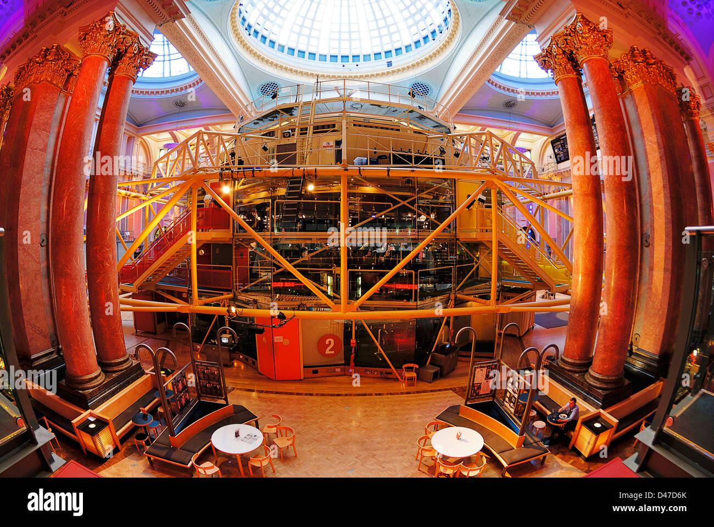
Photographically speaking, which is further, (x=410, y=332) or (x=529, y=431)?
(x=410, y=332)

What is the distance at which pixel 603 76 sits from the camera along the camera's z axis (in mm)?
7258

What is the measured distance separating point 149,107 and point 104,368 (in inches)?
826

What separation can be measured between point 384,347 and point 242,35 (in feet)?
63.8

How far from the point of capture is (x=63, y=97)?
8469 millimetres

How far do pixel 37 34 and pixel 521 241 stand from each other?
17320 mm

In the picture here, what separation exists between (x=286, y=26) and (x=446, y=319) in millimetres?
22099

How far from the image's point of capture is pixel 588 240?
7348 mm

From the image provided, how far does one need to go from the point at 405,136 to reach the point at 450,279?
23.5ft

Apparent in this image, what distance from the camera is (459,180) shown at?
1331cm

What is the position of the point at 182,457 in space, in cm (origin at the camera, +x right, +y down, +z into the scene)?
(-362, 402, 615)

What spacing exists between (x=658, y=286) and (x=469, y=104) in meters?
17.2

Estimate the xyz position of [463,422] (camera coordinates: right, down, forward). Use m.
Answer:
(2.57, 3.84, 7.19)

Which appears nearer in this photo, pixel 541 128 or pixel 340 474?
pixel 340 474

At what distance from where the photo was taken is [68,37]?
762cm

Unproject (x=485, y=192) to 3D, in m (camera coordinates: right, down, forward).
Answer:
(6.44, -3.55, 14.86)

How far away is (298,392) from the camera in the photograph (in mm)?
10070

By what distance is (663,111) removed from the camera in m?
7.85

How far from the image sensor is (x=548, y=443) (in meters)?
6.82

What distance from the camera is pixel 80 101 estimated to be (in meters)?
6.88
